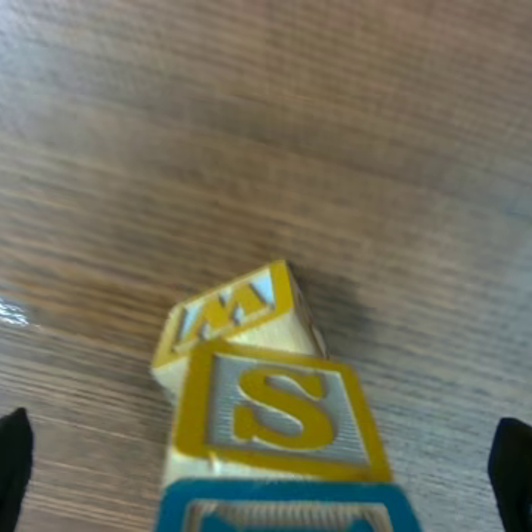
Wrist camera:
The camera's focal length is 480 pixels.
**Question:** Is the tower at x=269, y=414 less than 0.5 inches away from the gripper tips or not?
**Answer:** No

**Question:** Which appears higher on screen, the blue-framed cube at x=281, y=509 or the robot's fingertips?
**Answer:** In the image, the robot's fingertips appear higher than the blue-framed cube at x=281, y=509.

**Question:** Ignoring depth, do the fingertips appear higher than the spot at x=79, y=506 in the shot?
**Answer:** Yes.

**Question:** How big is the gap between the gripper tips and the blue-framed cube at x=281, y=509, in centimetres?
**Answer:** From the end effector fingertips to the blue-framed cube at x=281, y=509 it is 3.8 centimetres.

